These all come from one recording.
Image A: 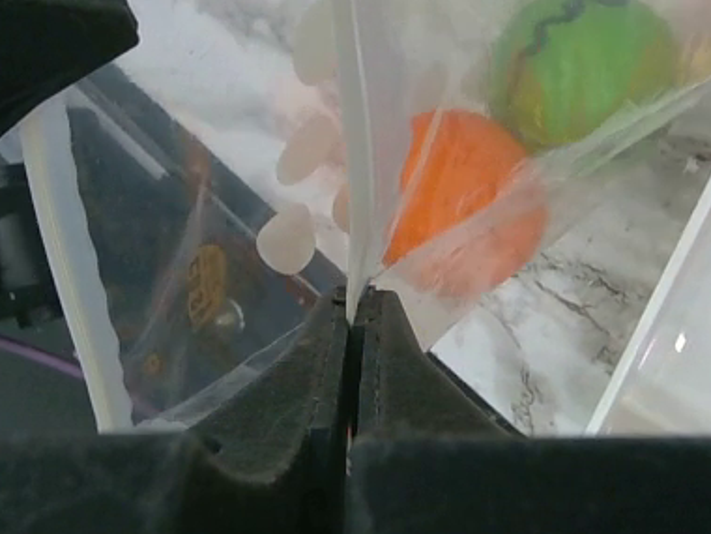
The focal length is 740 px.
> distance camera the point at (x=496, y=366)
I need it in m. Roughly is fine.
It's 0.43 meters away.
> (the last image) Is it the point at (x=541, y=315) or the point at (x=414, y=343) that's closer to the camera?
The point at (x=414, y=343) sits closer.
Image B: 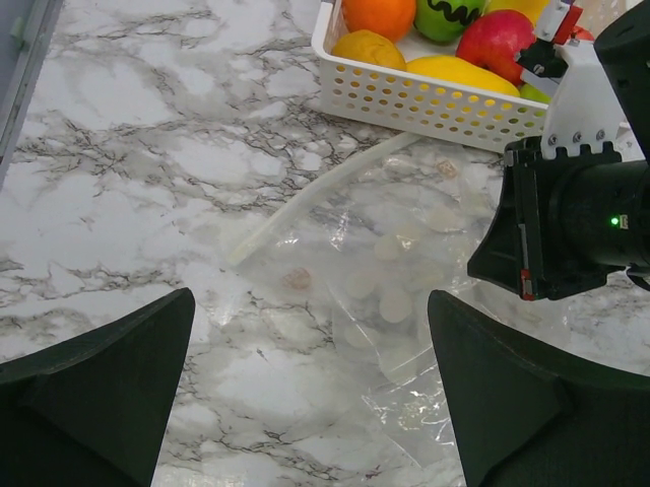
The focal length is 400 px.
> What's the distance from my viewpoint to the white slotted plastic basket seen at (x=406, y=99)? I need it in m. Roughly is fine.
0.37 meters, roughly.
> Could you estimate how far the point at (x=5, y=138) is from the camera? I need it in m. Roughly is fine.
Maybe 0.41 meters.
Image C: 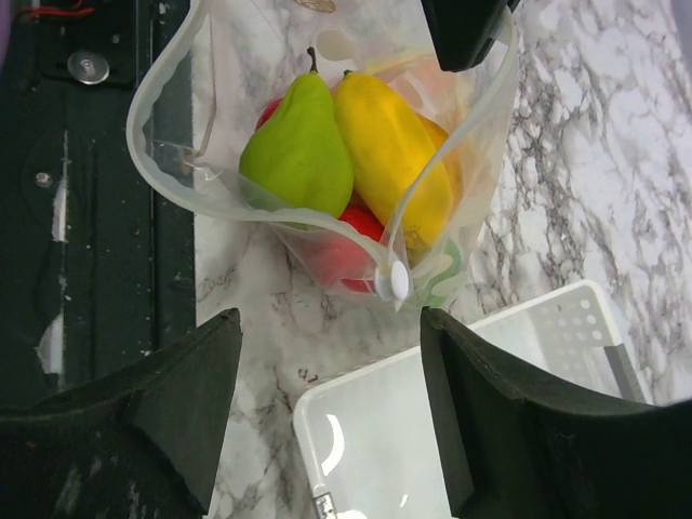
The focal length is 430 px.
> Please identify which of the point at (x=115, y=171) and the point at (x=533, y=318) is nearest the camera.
the point at (x=115, y=171)
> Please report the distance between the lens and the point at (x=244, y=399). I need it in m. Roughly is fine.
About 0.34 meters.
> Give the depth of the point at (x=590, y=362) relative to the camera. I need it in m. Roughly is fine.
I'd say 0.39 meters.
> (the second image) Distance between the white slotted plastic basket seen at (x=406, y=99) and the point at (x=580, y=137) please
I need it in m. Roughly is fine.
That's roughly 0.17 meters.
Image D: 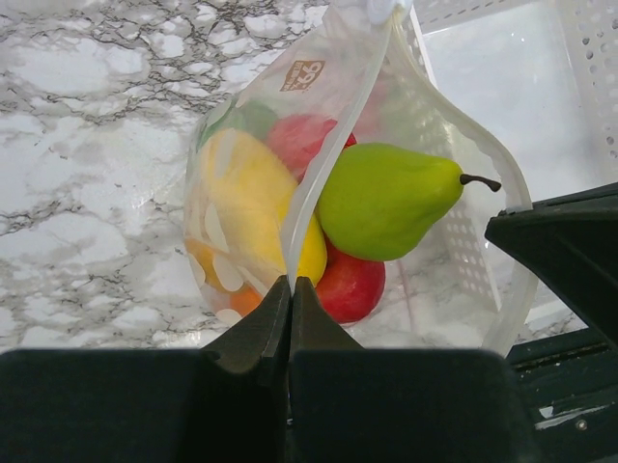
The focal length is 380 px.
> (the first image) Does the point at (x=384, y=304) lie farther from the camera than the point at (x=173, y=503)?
Yes.
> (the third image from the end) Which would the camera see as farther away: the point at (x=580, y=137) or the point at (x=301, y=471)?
The point at (x=301, y=471) sits farther back.
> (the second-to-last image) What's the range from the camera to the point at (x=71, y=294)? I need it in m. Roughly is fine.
Roughly 0.32 meters from the viewpoint.
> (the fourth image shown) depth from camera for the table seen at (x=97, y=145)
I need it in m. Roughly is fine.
0.35 meters.
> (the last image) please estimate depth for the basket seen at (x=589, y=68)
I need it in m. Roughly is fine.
Close to 0.40 meters.
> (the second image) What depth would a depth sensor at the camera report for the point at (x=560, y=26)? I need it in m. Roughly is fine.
I'd say 0.22 meters.
